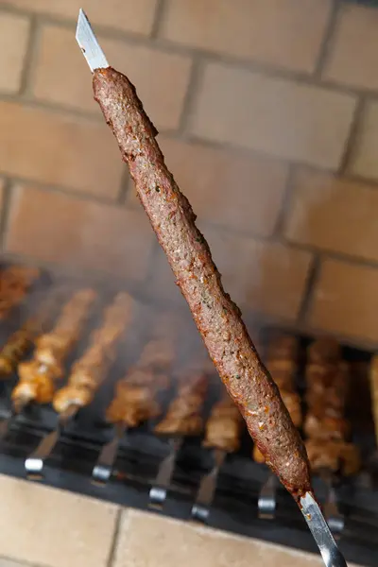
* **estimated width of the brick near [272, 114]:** 10.0 cm
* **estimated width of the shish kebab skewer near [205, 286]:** 3.1 cm
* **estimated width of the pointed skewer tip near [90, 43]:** 1.4 cm
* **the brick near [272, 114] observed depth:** 134.2 cm
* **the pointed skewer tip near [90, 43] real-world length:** 4.7 cm
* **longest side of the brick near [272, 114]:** 20.8 cm
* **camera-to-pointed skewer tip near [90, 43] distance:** 74.9 cm
